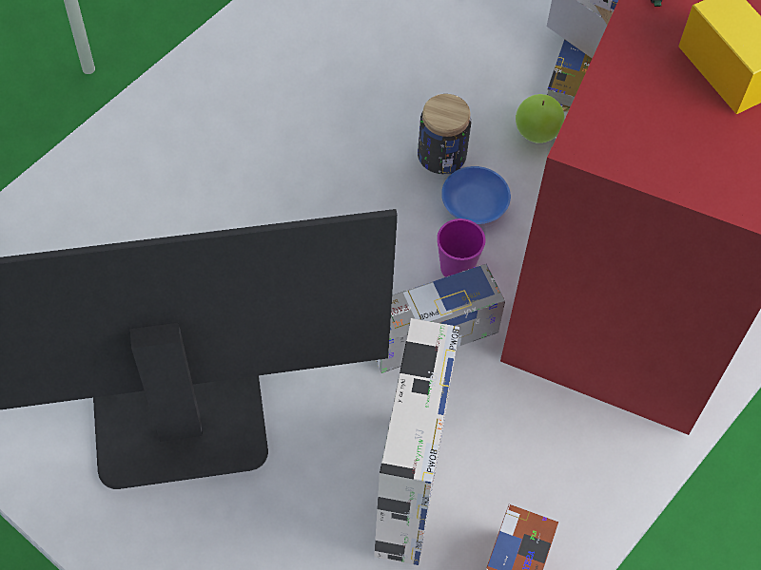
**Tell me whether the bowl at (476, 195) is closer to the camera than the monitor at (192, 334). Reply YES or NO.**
NO.

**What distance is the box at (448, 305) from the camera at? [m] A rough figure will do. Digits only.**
1.8

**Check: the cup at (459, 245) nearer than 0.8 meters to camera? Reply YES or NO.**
NO.

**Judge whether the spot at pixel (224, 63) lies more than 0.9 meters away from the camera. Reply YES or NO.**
YES.

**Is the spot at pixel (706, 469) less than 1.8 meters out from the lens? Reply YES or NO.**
NO.

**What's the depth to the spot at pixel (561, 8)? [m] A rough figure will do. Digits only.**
2.0

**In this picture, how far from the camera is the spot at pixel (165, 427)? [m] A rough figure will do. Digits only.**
1.7

